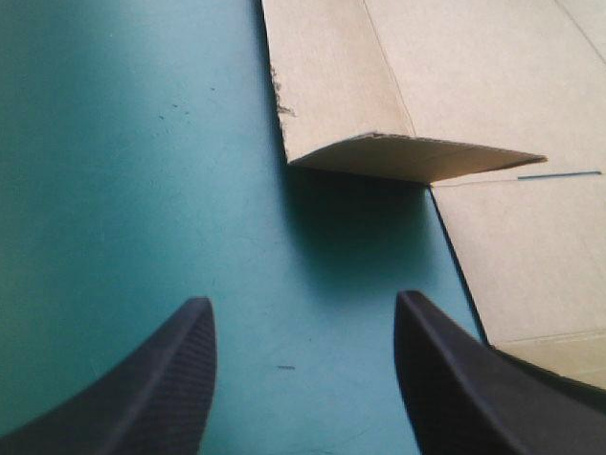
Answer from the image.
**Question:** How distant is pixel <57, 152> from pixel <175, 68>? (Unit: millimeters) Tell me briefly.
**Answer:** It's about 98 mm.

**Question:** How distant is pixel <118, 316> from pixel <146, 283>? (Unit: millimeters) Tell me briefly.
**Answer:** It's about 21 mm.

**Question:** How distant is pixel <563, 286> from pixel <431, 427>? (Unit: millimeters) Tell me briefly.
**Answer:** It's about 202 mm.

